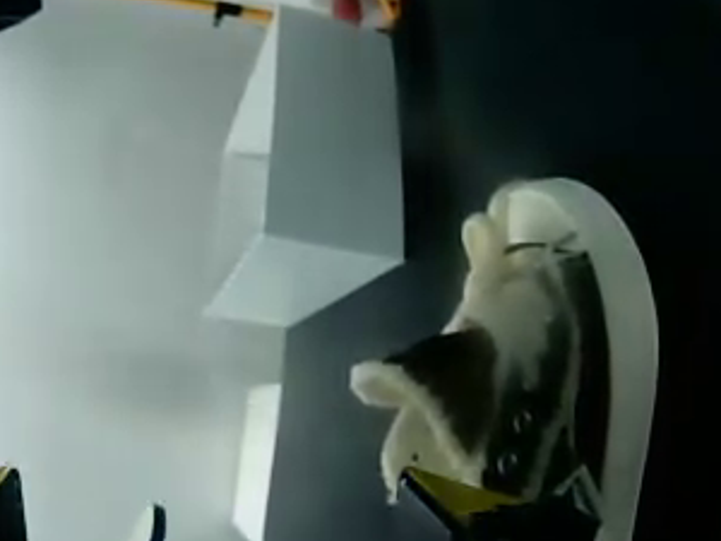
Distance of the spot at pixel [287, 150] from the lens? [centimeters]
The spot at pixel [287, 150] is at a depth of 46.9 cm.
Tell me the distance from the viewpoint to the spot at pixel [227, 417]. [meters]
The camera sees the spot at pixel [227, 417] at a depth of 1.499 m.
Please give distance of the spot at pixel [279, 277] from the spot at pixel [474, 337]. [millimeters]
The real-world distance between the spot at pixel [279, 277] and the spot at pixel [474, 337] is approximately 368 mm.
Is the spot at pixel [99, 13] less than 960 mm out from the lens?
no
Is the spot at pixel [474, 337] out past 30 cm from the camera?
no
